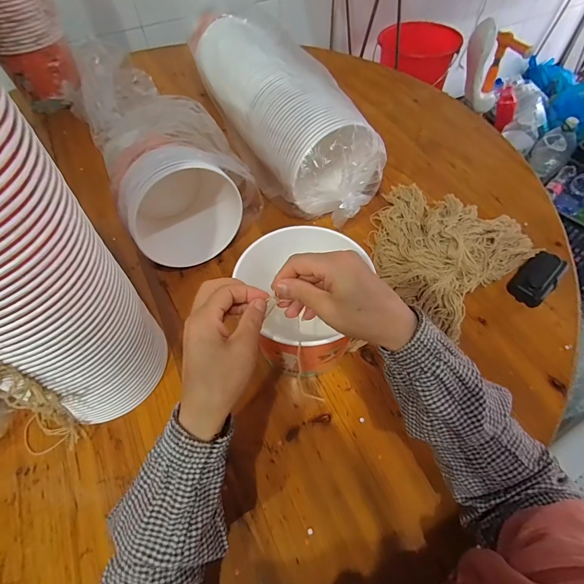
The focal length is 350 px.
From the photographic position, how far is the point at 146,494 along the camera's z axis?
0.268 m

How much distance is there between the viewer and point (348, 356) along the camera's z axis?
485 millimetres

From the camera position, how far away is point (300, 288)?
31.1cm

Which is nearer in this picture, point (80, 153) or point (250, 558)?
point (250, 558)

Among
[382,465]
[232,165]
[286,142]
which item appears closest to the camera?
[382,465]

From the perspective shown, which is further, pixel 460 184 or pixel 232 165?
pixel 460 184

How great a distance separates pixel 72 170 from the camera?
742 millimetres

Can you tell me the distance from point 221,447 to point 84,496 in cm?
24.9

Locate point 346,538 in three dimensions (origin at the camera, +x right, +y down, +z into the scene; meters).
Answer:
(0.058, 0.261, 0.372)

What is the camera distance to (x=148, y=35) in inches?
45.02

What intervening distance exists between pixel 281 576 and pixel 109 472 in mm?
225

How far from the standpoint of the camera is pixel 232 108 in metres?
0.660

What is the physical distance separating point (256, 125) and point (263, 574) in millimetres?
630

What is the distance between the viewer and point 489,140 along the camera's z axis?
757 mm

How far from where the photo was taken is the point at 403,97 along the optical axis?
2.832 ft

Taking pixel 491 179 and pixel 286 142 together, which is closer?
pixel 286 142

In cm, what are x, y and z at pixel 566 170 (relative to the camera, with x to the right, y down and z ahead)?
(107.6, -47.8, 136.2)

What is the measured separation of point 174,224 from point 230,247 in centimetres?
10.3

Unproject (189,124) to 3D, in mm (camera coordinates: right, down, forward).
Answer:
(-161, -265, 554)

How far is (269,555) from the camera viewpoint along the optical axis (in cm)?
36.7

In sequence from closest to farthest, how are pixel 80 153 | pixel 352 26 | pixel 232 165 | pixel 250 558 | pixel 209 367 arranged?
pixel 209 367 → pixel 250 558 → pixel 232 165 → pixel 80 153 → pixel 352 26

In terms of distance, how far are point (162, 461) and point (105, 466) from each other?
0.693ft

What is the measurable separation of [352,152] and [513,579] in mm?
483
